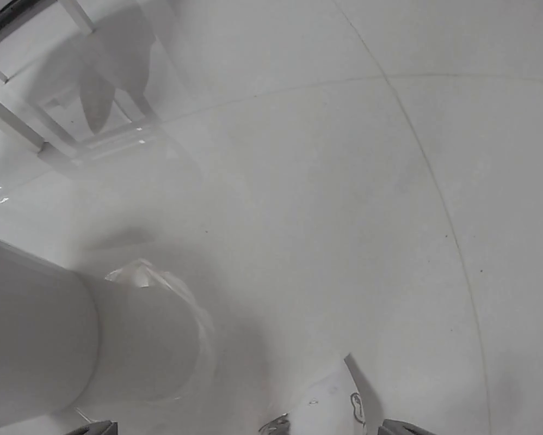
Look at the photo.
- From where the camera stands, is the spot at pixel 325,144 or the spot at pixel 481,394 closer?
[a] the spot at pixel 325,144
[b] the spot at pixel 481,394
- [b]
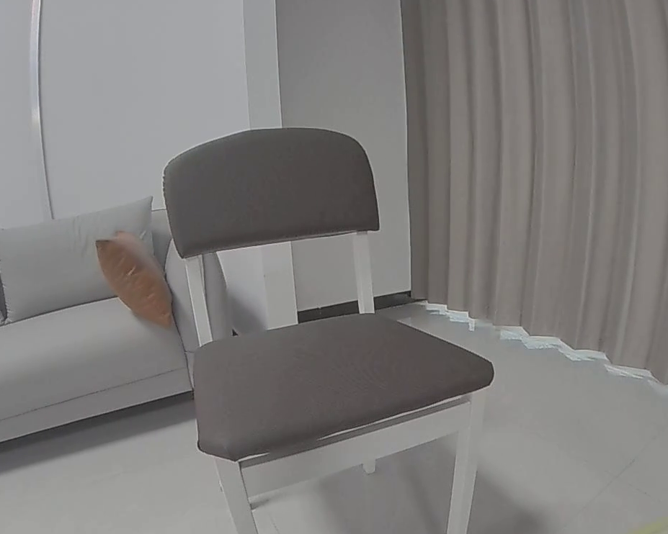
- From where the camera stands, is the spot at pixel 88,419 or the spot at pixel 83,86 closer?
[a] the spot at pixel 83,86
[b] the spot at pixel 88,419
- [b]
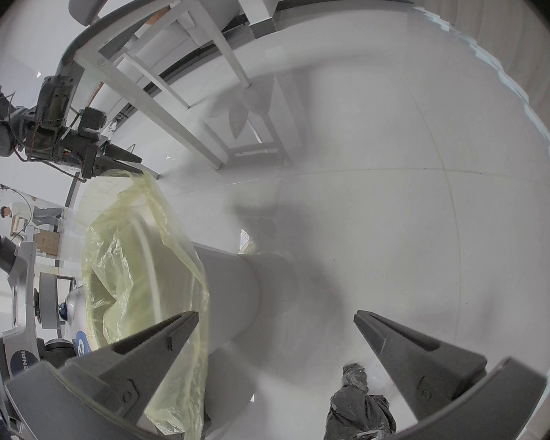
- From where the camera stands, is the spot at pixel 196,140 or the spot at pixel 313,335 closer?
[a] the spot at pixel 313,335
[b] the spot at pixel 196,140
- [a]
